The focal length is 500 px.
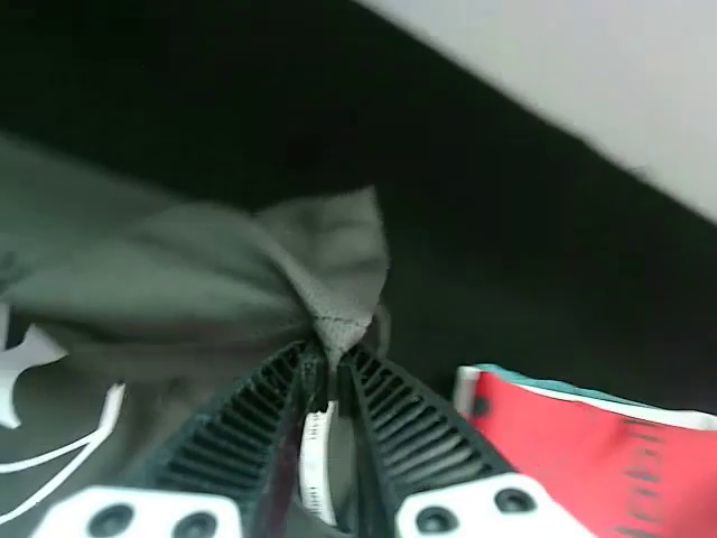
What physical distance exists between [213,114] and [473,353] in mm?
189

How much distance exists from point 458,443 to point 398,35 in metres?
0.28

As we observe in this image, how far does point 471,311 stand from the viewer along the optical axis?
11.05 inches

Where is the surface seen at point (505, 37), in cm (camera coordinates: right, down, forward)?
(8.0, -14.3, 31.2)

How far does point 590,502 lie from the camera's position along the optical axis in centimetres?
20.6

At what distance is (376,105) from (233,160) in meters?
0.09

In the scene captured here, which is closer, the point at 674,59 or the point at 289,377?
the point at 289,377

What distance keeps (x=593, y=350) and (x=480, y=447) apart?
0.764ft

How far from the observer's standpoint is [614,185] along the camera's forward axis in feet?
1.10

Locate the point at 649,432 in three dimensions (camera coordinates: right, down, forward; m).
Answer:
(0.121, 0.072, 0.223)

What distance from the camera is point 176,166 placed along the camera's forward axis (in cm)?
25.5

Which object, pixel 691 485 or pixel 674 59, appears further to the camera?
pixel 674 59

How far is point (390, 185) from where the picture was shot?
0.942ft

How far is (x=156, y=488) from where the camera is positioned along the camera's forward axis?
0.08m

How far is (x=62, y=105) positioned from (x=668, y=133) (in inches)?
13.72

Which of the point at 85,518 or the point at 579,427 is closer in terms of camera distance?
the point at 85,518

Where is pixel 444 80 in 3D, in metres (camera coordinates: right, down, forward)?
(0.043, -0.119, 0.318)

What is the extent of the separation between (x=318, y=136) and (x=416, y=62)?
0.09 metres

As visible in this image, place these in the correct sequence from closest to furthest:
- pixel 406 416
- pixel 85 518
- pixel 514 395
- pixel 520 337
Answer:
pixel 85 518 → pixel 406 416 → pixel 514 395 → pixel 520 337

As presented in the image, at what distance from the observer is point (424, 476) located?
0.09 meters

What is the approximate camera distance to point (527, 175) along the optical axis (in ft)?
1.04

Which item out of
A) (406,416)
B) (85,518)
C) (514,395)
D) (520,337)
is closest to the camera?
(85,518)

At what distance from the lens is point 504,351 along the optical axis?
0.918 ft
